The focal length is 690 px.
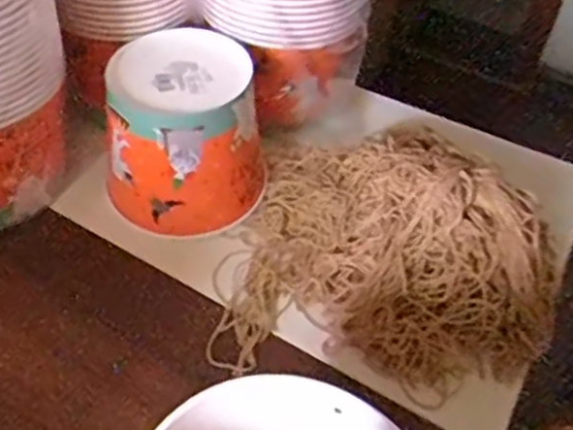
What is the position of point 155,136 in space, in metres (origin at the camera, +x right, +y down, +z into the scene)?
(-0.110, -0.066, 0.570)

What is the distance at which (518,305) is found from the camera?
1.945 feet

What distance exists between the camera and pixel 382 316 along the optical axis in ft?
1.891

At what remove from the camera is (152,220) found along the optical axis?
2.108 ft

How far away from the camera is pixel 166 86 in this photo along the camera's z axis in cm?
59.8

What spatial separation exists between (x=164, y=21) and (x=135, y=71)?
0.244 feet

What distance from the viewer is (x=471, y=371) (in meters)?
0.589

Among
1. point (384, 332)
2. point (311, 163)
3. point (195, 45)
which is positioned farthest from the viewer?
point (311, 163)

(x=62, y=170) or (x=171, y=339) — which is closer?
(x=171, y=339)

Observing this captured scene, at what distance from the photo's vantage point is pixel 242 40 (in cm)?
65.1

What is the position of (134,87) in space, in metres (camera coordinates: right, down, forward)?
(-0.133, -0.111, 0.587)

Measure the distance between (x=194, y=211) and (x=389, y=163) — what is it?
18.2cm

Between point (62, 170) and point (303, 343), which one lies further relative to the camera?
point (62, 170)

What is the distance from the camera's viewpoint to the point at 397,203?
2.035 ft

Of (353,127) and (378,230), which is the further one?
(353,127)

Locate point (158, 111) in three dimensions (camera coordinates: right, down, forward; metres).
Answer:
(-0.109, -0.088, 0.574)

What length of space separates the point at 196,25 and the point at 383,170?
0.733 ft

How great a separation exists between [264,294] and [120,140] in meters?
0.182

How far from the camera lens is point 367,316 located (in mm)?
576

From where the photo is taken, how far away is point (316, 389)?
0.417 meters

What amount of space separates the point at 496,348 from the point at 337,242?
14.8 centimetres

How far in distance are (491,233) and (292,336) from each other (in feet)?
0.600

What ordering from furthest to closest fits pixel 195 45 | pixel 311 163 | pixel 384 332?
pixel 311 163 > pixel 195 45 > pixel 384 332
